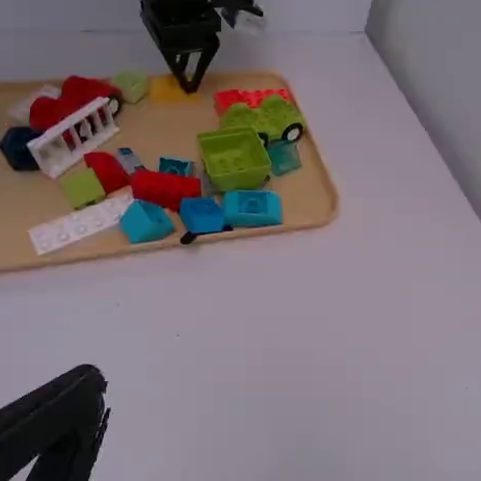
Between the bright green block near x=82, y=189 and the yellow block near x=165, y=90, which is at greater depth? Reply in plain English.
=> I'd go with the yellow block.
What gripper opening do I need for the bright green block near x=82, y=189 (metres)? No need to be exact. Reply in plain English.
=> Looks like 0.03 meters.
